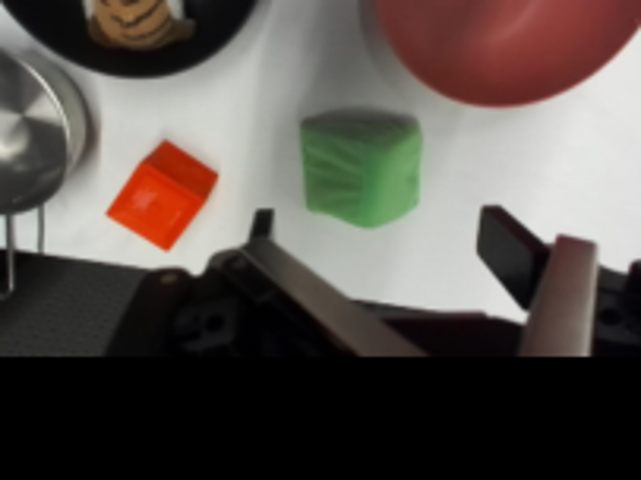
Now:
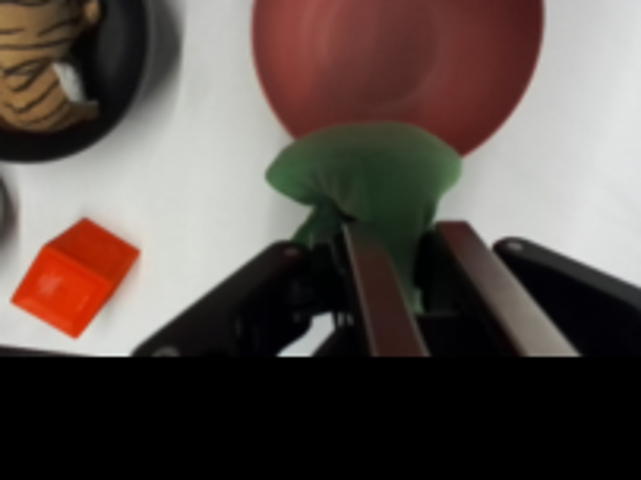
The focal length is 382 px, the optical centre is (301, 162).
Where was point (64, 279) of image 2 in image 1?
[159, 195]
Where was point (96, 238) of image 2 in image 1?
[180, 159]
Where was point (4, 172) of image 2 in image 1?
[87, 91]
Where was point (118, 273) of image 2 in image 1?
[205, 193]
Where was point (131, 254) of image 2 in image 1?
[211, 176]
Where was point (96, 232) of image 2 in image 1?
[178, 154]
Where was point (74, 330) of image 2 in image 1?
[165, 243]
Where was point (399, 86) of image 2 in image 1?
[490, 20]
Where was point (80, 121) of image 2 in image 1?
[176, 40]
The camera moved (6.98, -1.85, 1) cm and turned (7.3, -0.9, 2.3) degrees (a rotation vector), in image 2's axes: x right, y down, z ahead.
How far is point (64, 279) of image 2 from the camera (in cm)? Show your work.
Match in image 1: (159, 195)
Lens distortion: small
With the camera's turn undone = (159, 195) rotated by (-7.3, 0.9, -2.3) degrees = (165, 250)
Parallax in x = 165 - 64 = 101 px
Pixels from centre = 165 - 301 = -136 px
Depth = (focal length * move right - pixels from centre * move ahead) / parallax = (382 * 6.98 - (-136) * 1) / 101 = (2666.36 - (-136)) / 101 = 2802.36 / 101 = 27.7 cm
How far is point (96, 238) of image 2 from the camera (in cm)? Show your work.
Match in image 1: (180, 159)
Lens distortion: small
With the camera's turn undone = (180, 159) rotated by (-7.3, 0.9, -2.3) degrees = (187, 213)
Parallax in x = 187 - 96 = 91 px
Pixels from centre = 187 - 301 = -114 px
Depth = (focal length * move right - pixels from centre * move ahead) / parallax = (382 * 6.98 - (-114) * 1) / 91 = (2666.36 - (-114)) / 91 = 2780.36 / 91 = 30.6 cm
